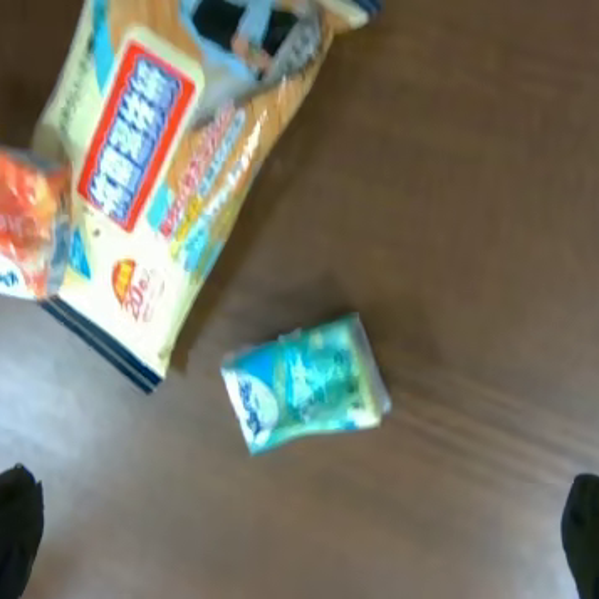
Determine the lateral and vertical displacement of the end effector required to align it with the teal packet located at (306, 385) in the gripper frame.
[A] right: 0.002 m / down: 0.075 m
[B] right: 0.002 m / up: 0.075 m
[A]
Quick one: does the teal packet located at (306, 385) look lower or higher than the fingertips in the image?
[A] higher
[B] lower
[A]
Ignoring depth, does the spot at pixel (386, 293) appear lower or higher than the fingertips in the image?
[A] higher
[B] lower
[A]
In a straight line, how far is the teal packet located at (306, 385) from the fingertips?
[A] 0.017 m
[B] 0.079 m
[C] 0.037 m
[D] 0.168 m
[D]
